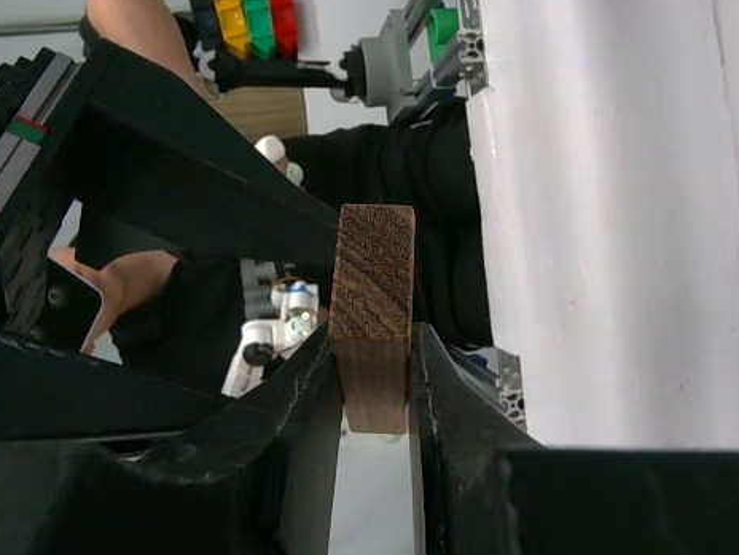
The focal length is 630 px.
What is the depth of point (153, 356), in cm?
100.8
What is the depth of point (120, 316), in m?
0.972
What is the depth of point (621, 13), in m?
0.446
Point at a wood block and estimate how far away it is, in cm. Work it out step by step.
Position in the image: (375, 263)
Opposite edges: (330, 316), (409, 320)
Span in the image = √((409 − 330)² + (320 − 316)²) = 79 px
Real span ≈ 1.5 cm
Depth = focal length × real span ÷ span in the image = 630 × 1.5 ÷ 79 = 12.0 cm
